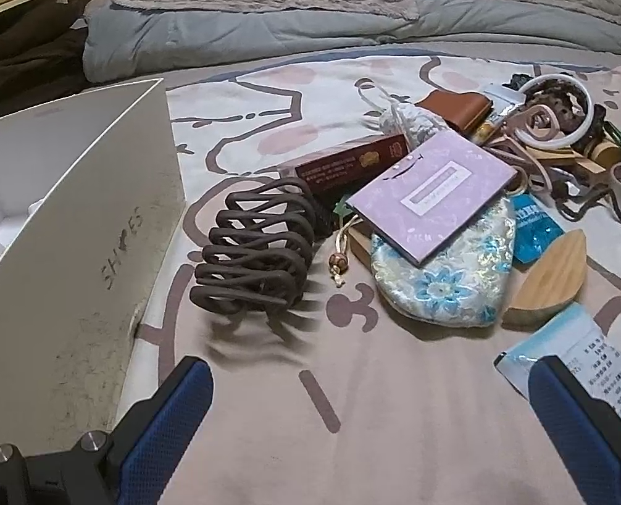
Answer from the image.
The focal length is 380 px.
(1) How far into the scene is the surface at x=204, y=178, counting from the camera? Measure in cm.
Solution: 34.5 cm
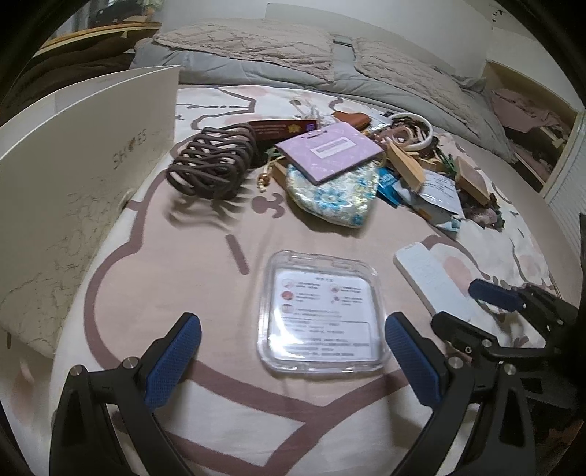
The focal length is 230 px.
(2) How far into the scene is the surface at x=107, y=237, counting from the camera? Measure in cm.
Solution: 13.4 cm
